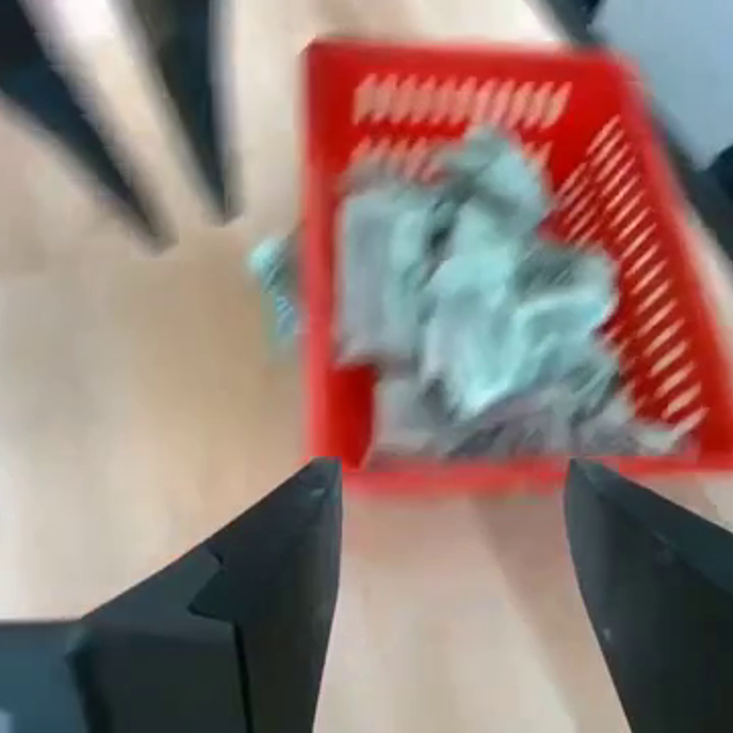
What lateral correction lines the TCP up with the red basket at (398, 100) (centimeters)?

1.0 centimeters to the left

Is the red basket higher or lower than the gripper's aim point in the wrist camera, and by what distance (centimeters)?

6.6 centimeters up

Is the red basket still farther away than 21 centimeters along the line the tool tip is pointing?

no

